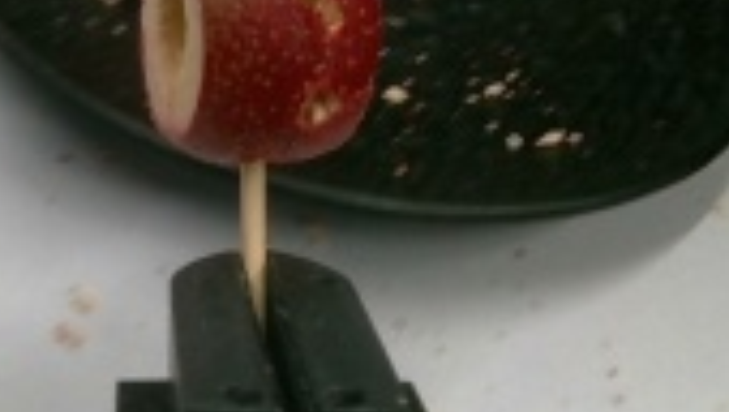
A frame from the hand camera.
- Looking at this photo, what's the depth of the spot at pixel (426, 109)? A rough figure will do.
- 215 millimeters.
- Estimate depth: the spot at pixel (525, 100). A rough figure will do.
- 224 millimeters.
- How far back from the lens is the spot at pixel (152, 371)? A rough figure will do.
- 162 millimeters.
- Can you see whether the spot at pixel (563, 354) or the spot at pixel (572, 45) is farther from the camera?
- The spot at pixel (572, 45).
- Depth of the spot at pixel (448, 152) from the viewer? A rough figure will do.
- 201 millimeters.
